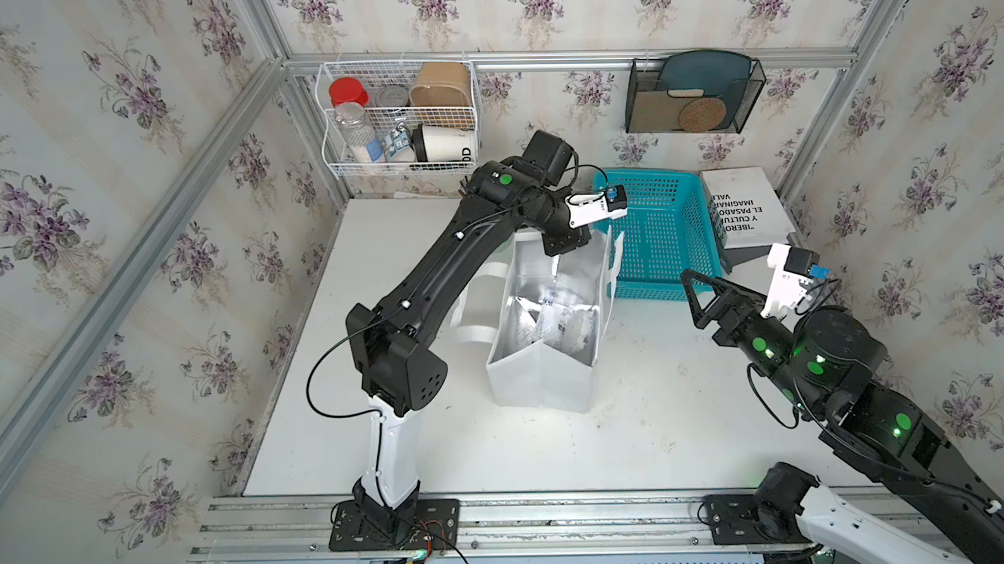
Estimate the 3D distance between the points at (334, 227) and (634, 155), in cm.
80.3
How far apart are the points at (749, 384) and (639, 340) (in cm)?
41.0
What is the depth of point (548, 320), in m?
0.945
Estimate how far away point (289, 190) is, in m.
1.030
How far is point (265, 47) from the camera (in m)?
0.912
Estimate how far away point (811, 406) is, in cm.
49.2
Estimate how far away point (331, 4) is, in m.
0.897
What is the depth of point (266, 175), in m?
0.946
